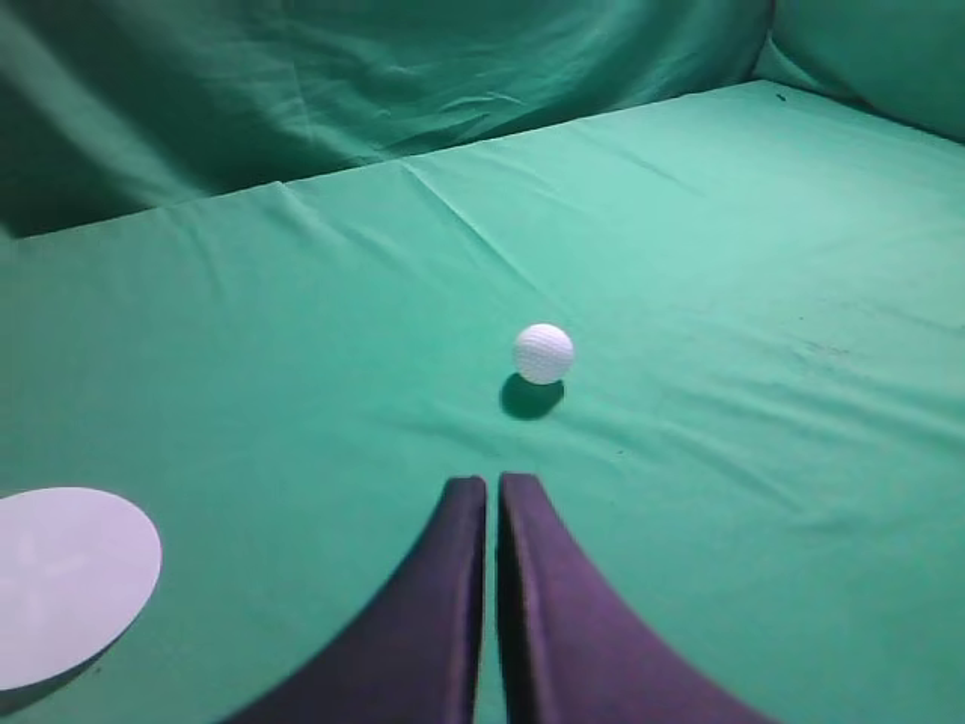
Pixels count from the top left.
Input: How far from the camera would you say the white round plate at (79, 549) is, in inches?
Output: 15.3
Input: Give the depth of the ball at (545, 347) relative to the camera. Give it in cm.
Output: 47.7
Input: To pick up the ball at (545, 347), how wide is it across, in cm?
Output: 3.8
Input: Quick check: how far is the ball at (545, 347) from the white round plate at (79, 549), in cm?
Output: 28.4
